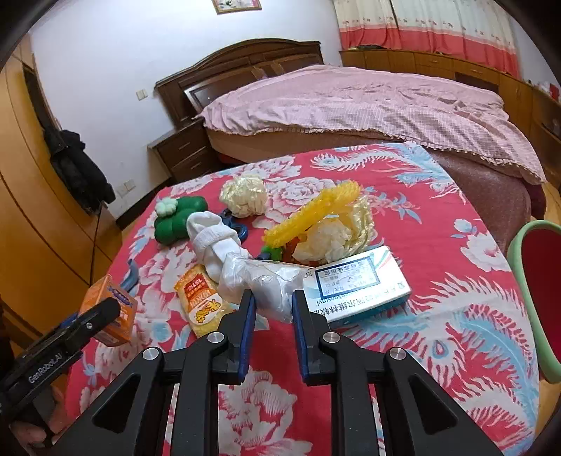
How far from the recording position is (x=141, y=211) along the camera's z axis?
1.731m

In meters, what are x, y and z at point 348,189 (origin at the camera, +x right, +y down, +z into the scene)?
(0.062, -0.043, 0.174)

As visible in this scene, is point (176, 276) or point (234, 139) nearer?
point (176, 276)

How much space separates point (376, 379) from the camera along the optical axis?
0.061m

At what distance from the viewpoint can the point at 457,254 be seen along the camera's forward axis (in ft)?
0.515

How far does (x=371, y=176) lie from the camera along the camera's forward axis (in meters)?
0.274

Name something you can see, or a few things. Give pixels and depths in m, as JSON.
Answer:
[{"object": "rolled white sock", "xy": [214, 239], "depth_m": 0.207}, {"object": "yellow snack packet", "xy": [202, 303], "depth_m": 0.180}, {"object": "white-and-teal box", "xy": [358, 284], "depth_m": 0.154}, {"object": "crumpled white plastic bag", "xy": [261, 281], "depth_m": 0.116}]

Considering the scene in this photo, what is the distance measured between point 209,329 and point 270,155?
41.40 inches

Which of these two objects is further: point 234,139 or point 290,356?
point 234,139

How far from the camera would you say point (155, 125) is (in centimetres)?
146.7

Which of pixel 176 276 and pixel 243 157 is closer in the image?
pixel 176 276

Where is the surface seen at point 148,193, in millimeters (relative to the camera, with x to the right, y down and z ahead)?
(-1162, -426, 1705)

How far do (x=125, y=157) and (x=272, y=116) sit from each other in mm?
1352

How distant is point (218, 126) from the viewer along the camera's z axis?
1.282 m

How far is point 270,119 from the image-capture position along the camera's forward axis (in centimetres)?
93.2

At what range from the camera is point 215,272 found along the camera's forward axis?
0.678ft

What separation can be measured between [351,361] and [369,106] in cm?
83.9

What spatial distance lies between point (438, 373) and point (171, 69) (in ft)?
7.255
